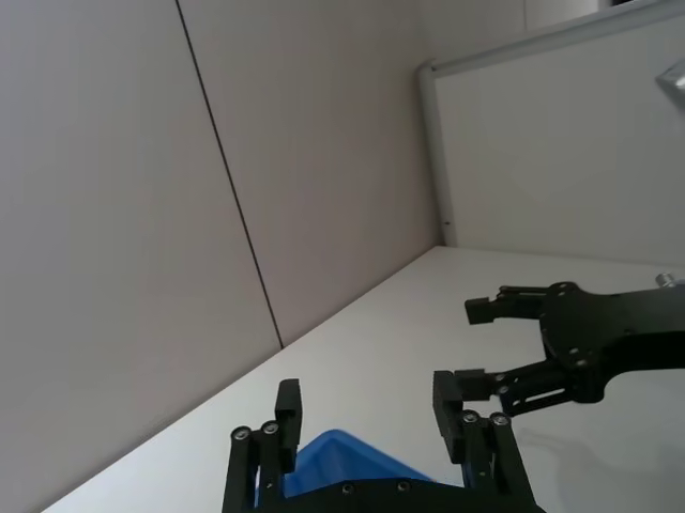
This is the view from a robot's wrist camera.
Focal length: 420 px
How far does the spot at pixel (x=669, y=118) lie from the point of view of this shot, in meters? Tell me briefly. Somewhere near 0.533 m.
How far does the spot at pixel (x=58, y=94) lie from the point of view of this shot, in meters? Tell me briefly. Somewhere near 0.408 m.
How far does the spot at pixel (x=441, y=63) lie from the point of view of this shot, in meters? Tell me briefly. Somewhere near 0.706 m.
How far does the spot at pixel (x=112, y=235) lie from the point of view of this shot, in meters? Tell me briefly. Somewhere near 0.453 m.
